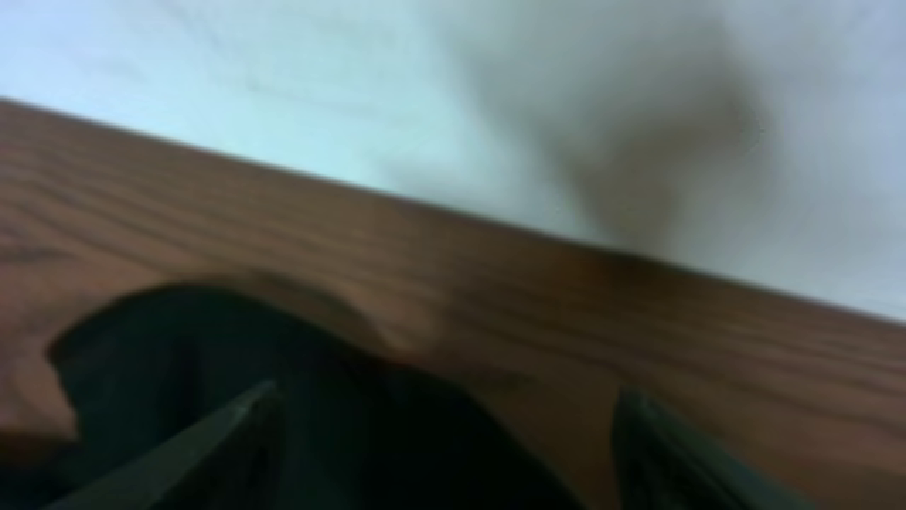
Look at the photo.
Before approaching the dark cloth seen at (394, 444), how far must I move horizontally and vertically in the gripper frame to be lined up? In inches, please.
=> left: 0.8 inches / down: 2.3 inches
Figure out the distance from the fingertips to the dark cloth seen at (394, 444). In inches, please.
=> roughly 3.1 inches
